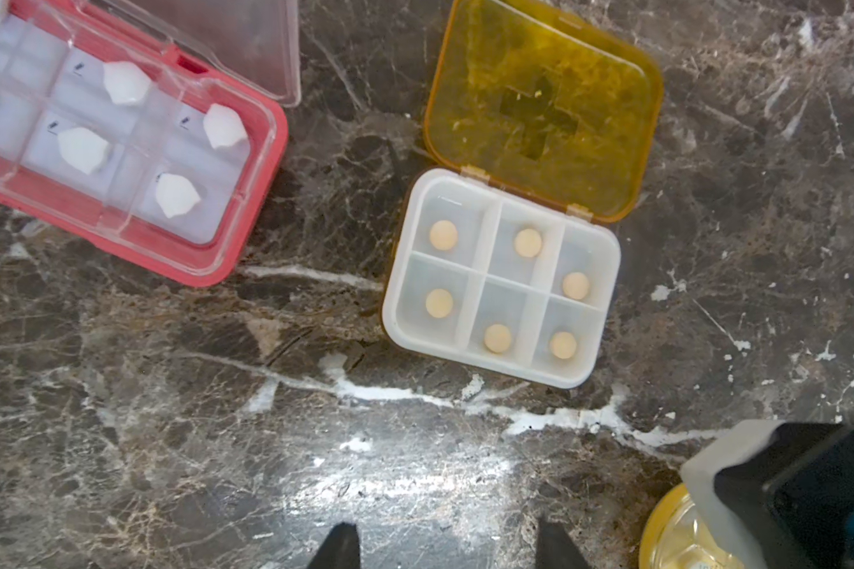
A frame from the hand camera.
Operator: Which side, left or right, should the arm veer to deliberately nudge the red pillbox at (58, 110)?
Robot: Left.
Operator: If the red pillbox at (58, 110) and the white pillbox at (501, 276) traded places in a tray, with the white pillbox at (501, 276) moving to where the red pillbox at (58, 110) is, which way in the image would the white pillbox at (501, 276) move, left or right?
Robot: Left.
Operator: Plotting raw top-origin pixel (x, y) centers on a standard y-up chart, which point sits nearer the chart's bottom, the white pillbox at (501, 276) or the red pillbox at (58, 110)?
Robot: The red pillbox.
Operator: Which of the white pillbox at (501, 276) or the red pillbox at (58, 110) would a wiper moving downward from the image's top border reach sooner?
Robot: The red pillbox.
